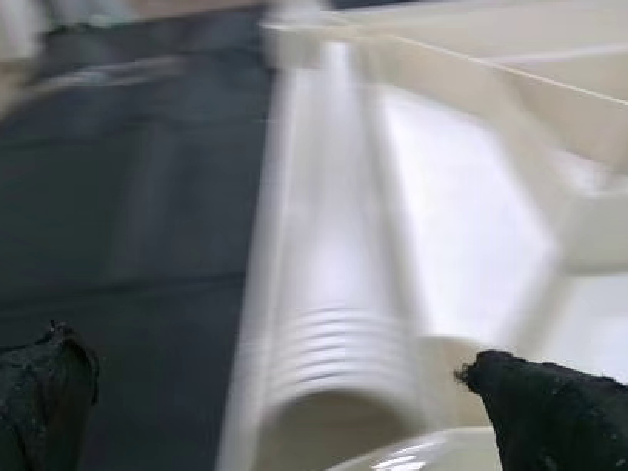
Query: Which is the far one, the spot at [442, 105] or the spot at [90, 373]?
Result: the spot at [442, 105]
Query: How do the spot at [464, 163] and the spot at [128, 174] compare, which is closer to the camera?
Result: the spot at [464, 163]
Query: Estimate how far the spot at [602, 151] lies from the spot at [442, 105] in the physical scene. (Unit: centimetres) A rough figure will do.
Result: 10 cm
Query: How far is the spot at [439, 143] from me, looking through this camera? (Unit: centimetres) A rough figure will do.
Result: 36 cm
Query: 27 cm — is the spot at [468, 137] closer than that to the camera?
Result: no
Query: please estimate depth for the spot at [602, 151]
(Unit: centimetres) A rough figure will do.
Result: 34 cm
Query: Quick check: how far is the spot at [439, 143] from the spot at [90, 373]? (Unit: centimetres) A rough figure will do.
Result: 29 cm
